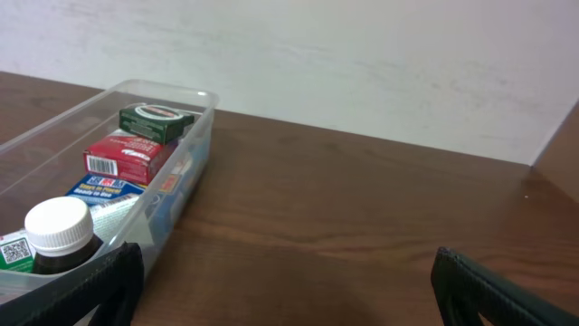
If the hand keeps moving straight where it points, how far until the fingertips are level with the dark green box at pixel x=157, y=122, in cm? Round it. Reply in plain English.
The dark green box at pixel x=157, y=122 lies ahead of the gripper tips, along the gripper axis, by 25 cm.

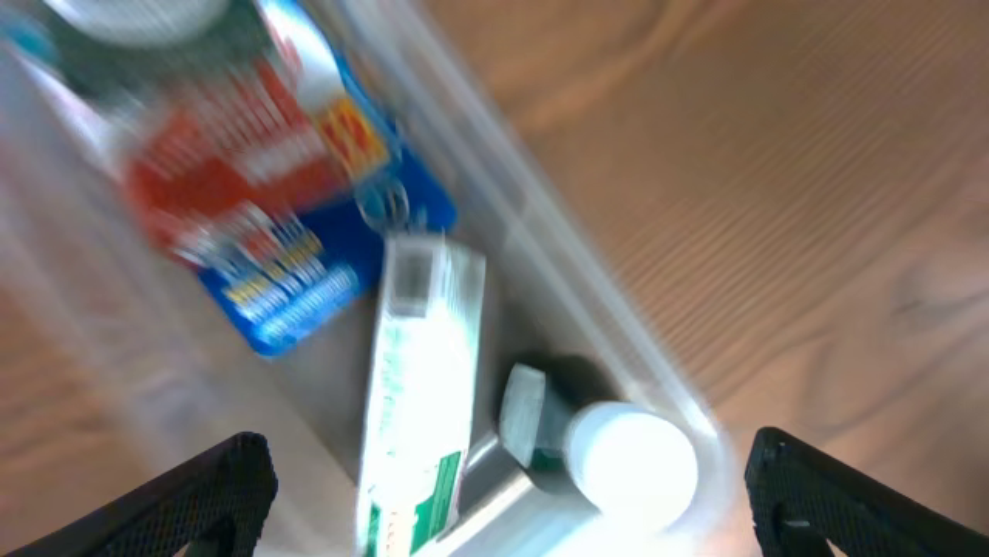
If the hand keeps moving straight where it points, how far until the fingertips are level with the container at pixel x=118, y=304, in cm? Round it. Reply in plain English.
The container at pixel x=118, y=304 lies ahead of the gripper tips, along the gripper axis, by 12 cm.

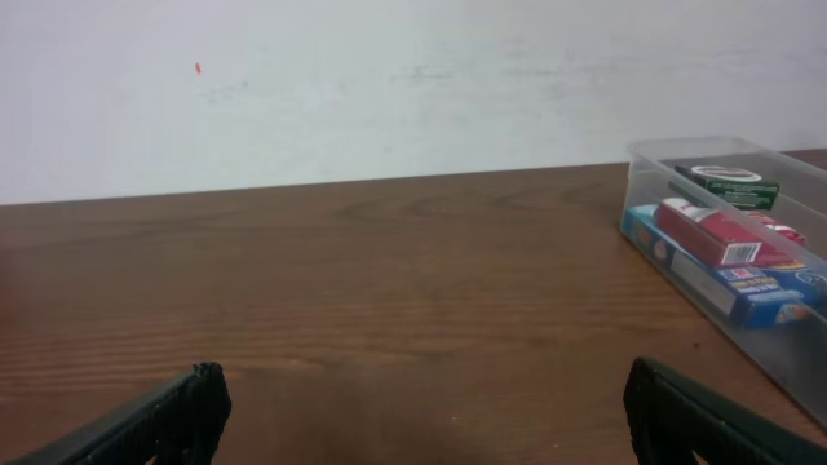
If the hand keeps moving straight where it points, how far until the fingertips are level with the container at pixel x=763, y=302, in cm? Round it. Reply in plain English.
The container lies ahead of the gripper tips, along the gripper axis, by 18 cm.

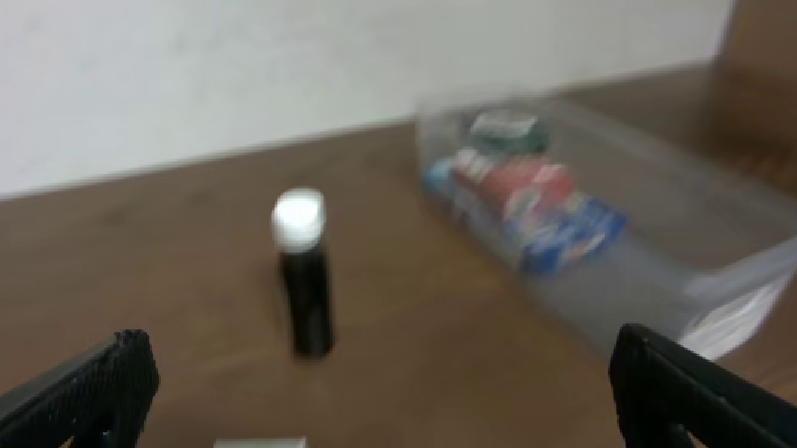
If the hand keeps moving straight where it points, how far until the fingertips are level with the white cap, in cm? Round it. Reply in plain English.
The white cap lies ahead of the gripper tips, along the gripper axis, by 19 cm.

